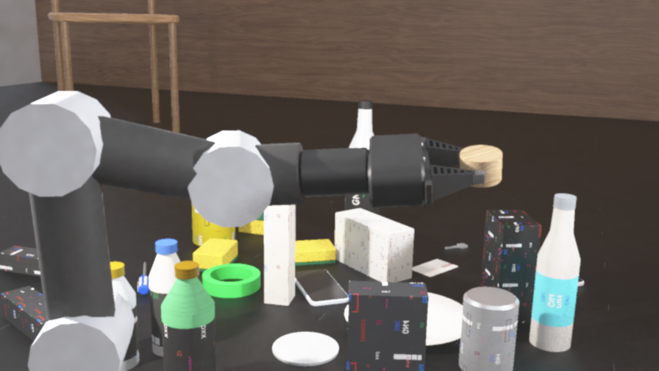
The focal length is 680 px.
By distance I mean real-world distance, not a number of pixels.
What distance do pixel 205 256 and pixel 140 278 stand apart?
0.428ft

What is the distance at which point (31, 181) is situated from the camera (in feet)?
1.86

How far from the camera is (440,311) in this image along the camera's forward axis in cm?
112.5

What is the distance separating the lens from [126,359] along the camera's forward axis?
0.94 m

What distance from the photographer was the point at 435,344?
991 mm

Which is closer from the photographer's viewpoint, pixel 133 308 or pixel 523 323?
pixel 133 308

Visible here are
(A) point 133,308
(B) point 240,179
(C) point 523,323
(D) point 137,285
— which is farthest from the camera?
(D) point 137,285

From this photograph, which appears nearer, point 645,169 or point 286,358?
point 286,358

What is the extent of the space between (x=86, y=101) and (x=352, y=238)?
77.5 centimetres

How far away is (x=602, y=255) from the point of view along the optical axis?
1.43m

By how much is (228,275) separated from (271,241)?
178 millimetres

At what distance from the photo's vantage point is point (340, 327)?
3.537ft

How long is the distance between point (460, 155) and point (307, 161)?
0.480 feet

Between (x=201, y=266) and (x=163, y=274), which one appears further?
(x=201, y=266)

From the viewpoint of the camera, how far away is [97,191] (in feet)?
2.00

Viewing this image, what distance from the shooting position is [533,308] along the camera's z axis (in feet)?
3.38

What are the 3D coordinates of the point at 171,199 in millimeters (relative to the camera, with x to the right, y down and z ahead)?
(-412, 37, 1784)

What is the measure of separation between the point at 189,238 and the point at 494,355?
78.5 cm

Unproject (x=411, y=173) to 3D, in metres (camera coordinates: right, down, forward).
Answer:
(0.074, -0.011, 0.618)

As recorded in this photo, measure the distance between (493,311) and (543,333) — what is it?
16.3cm

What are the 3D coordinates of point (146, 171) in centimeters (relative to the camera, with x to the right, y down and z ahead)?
(-16.4, -1.2, 61.3)

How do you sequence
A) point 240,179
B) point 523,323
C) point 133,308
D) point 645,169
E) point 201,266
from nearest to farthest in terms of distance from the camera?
1. point 240,179
2. point 133,308
3. point 523,323
4. point 201,266
5. point 645,169

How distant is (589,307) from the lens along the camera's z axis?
117.3 cm
